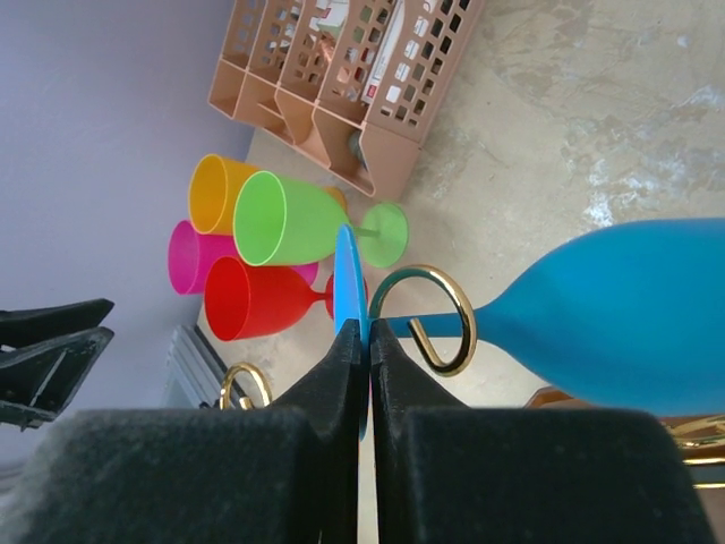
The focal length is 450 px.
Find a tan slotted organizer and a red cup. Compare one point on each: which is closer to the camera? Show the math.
Tan slotted organizer: at (296, 84), depth ≈ 51.6 cm
Red cup: at (250, 300), depth ≈ 40.0 cm
Compare the depths: 40.0 < 51.6
Closer to the camera: red cup
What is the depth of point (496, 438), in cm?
3.3
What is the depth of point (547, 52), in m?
0.384
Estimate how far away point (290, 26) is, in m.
0.570
